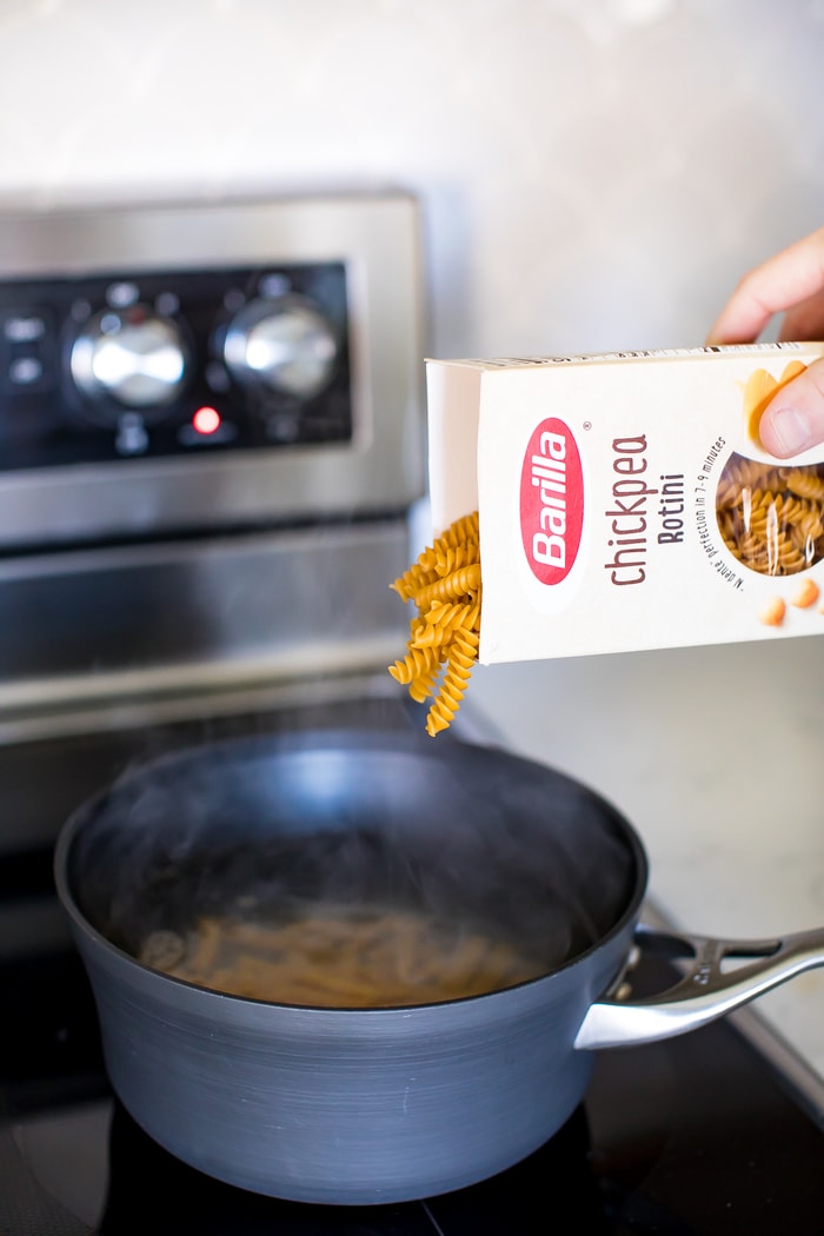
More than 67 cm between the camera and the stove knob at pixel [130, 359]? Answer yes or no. yes
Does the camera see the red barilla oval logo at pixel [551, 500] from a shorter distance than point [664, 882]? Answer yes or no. yes
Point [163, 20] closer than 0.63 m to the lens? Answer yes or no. no
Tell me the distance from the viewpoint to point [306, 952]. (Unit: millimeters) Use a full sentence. From where the picture was taken, point [306, 952] is about 740 mm away.
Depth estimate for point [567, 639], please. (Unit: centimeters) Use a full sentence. Point [567, 639] has a depth from the camera of 61.9 cm.
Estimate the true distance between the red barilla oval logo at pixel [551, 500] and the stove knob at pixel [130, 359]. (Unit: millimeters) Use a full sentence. A straight line from the red barilla oval logo at pixel [551, 500] to the stove knob at pixel [130, 359] would be 312 mm long.
